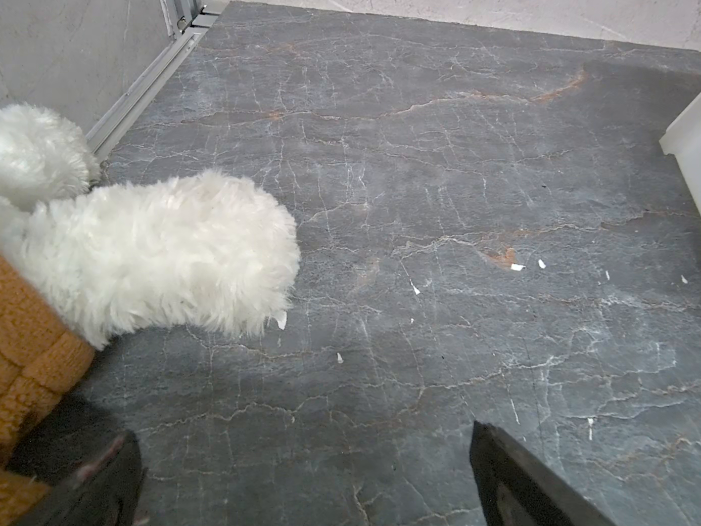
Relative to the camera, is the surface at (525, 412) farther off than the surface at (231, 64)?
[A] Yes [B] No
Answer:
B
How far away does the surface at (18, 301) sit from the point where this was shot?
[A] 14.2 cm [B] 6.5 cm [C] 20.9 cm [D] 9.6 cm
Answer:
D
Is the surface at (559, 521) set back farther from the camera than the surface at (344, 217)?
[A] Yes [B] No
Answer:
B
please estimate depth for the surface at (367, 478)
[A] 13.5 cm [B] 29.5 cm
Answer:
A
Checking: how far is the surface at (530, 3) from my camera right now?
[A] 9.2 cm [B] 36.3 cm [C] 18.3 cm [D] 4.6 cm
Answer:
B
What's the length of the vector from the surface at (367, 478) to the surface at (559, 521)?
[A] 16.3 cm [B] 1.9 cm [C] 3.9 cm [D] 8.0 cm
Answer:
D
